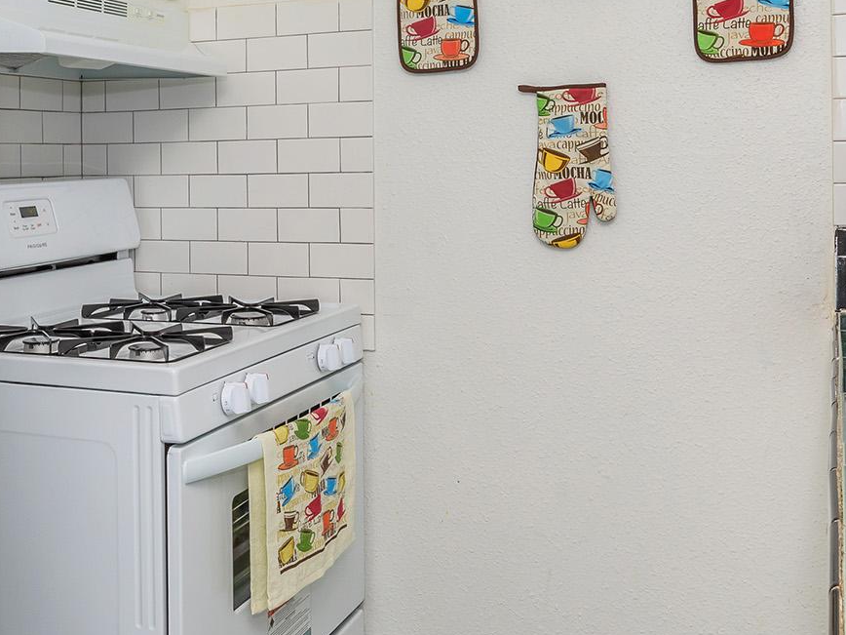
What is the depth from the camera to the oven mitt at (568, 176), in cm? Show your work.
Edge pixels: (561, 84), (575, 246)
True span across the line of sight ≈ 33.6 cm
Span in the image = √((575 − 561)² + (246 − 84)²) = 163 px
Focal length ≈ 1060 px
Distance from the camera = focal length × true span / span in the image = 1060 × 33.6 / 163 = 218.5 cm
